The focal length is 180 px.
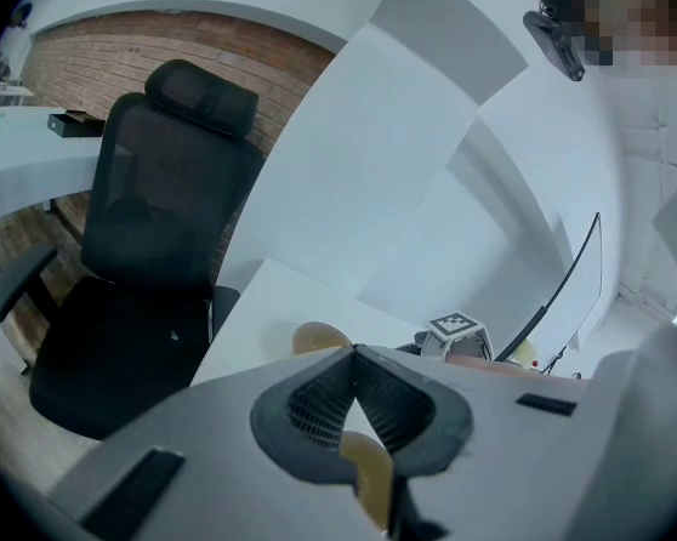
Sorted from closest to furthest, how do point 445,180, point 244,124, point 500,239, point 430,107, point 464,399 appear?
1. point 464,399
2. point 430,107
3. point 244,124
4. point 445,180
5. point 500,239

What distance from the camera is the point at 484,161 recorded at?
54.8 centimetres

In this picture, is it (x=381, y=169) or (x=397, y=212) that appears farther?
(x=397, y=212)

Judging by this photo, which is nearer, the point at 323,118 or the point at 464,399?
the point at 464,399

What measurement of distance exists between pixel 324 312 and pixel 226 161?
1.697 feet

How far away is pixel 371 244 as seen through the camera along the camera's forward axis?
50.9cm

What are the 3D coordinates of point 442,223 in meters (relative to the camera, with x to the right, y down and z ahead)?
(0.429, -0.191, 0.674)

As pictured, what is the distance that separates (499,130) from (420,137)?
333 mm

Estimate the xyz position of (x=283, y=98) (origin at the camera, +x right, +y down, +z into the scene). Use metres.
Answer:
(-0.201, -0.583, 0.468)

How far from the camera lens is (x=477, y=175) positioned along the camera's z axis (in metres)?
0.581

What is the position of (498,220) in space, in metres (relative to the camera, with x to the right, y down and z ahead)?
(0.757, -0.231, 0.671)

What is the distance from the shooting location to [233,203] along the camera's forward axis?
1.681 feet

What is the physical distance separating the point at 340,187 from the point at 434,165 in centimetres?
27.2

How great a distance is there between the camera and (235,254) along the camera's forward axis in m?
0.500

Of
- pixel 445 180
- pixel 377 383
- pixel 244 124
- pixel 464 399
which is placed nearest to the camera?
pixel 464 399

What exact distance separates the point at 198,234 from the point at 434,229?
85.9 centimetres

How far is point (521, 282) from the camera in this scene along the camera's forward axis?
84.8cm

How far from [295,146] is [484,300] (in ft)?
3.886

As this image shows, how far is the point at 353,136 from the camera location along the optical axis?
38.5 centimetres

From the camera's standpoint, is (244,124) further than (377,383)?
Yes

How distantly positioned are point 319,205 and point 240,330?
341 mm

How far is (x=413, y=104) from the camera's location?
344 mm

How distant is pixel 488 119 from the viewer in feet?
1.184
